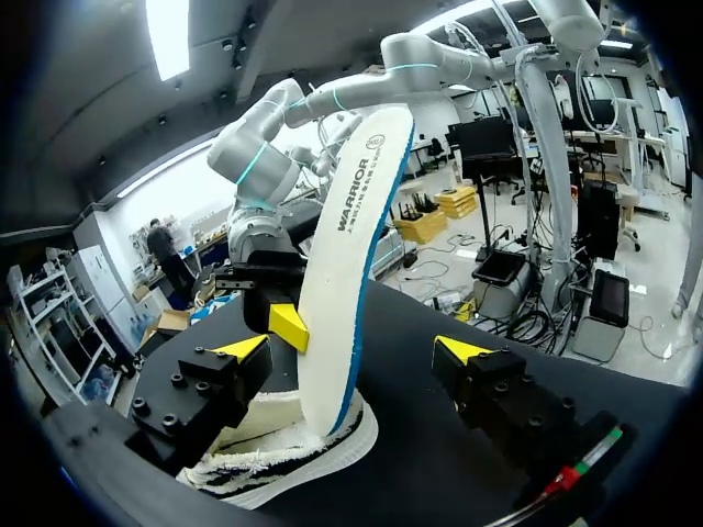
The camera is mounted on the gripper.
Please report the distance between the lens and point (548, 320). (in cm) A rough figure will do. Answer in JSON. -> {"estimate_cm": 73}
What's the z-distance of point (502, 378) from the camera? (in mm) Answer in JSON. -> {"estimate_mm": 62}
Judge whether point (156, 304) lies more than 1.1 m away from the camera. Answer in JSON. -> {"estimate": true}
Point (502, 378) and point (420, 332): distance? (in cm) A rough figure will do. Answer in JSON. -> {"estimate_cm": 23}
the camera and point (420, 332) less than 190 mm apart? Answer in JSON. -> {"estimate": false}
